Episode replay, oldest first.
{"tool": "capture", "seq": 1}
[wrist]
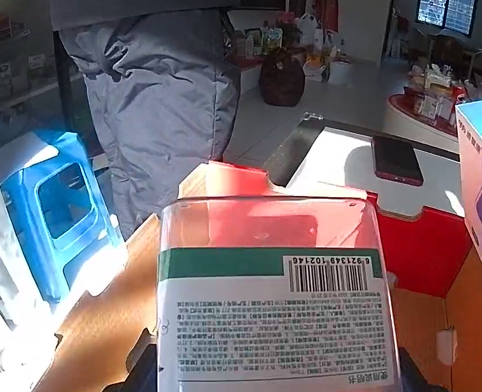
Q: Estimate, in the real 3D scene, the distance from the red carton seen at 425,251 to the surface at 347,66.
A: approx. 3.64 metres
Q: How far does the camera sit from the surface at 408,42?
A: approx. 4.98 metres
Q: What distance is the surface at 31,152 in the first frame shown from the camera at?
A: approx. 0.83 metres
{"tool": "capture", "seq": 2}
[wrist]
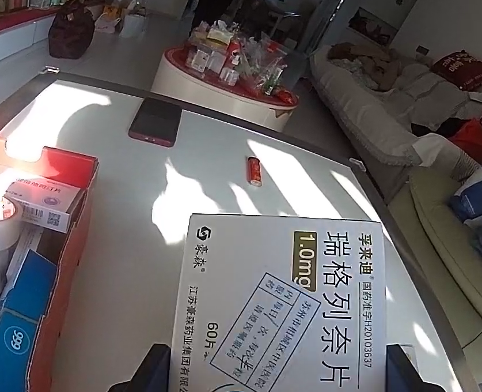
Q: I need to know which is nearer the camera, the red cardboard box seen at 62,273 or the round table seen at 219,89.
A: the red cardboard box
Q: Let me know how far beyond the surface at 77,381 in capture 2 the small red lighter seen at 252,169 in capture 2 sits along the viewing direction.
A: approx. 0.34 metres
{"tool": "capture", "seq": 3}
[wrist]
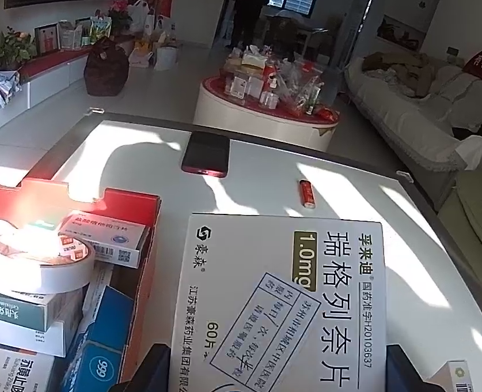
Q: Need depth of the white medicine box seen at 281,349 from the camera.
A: approx. 0.10 metres
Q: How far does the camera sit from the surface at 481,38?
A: approx. 2.67 metres
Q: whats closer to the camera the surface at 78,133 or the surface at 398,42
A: the surface at 78,133
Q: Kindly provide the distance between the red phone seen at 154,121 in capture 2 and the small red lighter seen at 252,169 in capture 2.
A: approx. 0.18 metres
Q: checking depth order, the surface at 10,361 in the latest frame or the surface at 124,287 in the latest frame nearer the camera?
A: the surface at 10,361 in the latest frame
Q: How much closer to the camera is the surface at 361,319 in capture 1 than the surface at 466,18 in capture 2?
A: 2.63 metres
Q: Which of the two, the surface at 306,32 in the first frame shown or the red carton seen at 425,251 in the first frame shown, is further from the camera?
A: the surface at 306,32 in the first frame shown
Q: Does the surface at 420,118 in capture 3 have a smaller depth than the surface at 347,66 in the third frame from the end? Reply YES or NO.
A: YES
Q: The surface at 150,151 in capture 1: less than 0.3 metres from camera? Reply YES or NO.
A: NO
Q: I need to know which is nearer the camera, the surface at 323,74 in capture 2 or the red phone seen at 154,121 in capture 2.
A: the red phone seen at 154,121 in capture 2
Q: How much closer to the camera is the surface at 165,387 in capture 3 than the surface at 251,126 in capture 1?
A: 2.13 metres
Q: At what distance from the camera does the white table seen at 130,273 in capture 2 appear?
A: approx. 0.32 metres
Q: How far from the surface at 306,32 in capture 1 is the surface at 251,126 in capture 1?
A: approx. 2.08 metres
